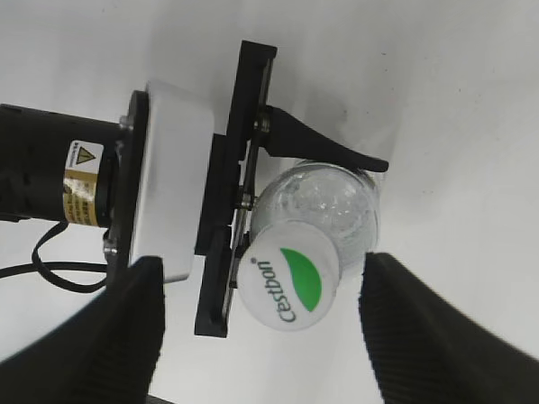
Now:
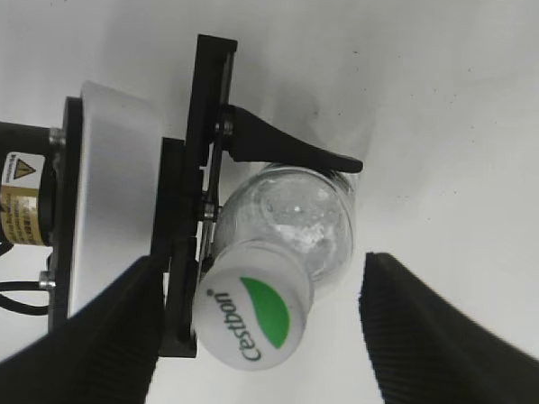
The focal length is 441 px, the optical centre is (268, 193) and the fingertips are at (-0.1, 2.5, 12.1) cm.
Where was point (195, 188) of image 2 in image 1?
[233, 179]
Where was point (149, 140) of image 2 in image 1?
[204, 131]
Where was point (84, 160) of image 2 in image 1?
[148, 146]
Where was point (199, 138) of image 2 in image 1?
[239, 134]
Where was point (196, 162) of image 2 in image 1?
[235, 156]
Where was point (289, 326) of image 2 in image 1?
[321, 293]
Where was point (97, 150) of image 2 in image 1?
[160, 138]
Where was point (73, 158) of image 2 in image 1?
[139, 144]
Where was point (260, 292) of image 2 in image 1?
[297, 261]
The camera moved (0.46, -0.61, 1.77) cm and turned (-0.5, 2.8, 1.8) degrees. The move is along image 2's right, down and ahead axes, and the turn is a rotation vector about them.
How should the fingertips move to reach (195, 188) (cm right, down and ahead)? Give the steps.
Same point in image 1: (233, 179)
Lens distortion: small
With the camera's turn undone = (233, 179) rotated by (0.5, -2.8, -1.8) degrees = (211, 177)
Shift in x = 211 − 195 = 16 px
Pixels from centre = 211 − 268 = -57 px
Depth = (focal length × move right − pixels from centre × move ahead) ÷ shift = (441 × 0.46 − (-57) × 1.77) ÷ 16 = (202.86 − (-100.89)) ÷ 16 = 303.75 ÷ 16 = 19.0 cm
Right of the camera = (x − centre x) × depth ÷ focal length = (195 − 268) × 19.0 ÷ 441 = -3.1 cm
Down from the camera = (y − centre y) × depth ÷ focal length = (188 − 193) × 19.0 ÷ 441 = -0.2 cm
From the fingertips = (right, down, depth) − fingertips = (-3.1, -0.2, 19.0) − (-0.1, 2.5, 12.1) = (-3.0, -2.7, 6.9) cm
Between the fingers? no
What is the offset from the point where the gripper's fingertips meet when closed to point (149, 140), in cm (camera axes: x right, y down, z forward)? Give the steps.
Same point in image 1: (204, 131)
Lens distortion: small
With the camera's turn undone = (204, 131) rotated by (0.5, -2.8, -1.8) degrees = (180, 129)
Shift in x = 180 − 149 = 31 px
Pixels from centre = 180 − 268 = -88 px
Depth = (focal length × move right − pixels from centre × move ahead) ÷ shift = (441 × 0.46 − (-88) × 1.77) ÷ 31 = (202.86 − (-155.76)) ÷ 31 = 358.62 ÷ 31 = 11.6 cm
Right of the camera = (x − centre x) × depth ÷ focal length = (149 − 268) × 11.6 ÷ 441 = -3.1 cm
Down from the camera = (y − centre y) × depth ÷ focal length = (140 − 193) × 11.6 ÷ 441 = -1.4 cm
From the fingertips = (right, down, depth) − fingertips = (-3.1, -1.4, 11.6) − (-0.1, 2.5, 12.1) = (-3.0, -3.9, -0.5) cm
Between the fingers? no
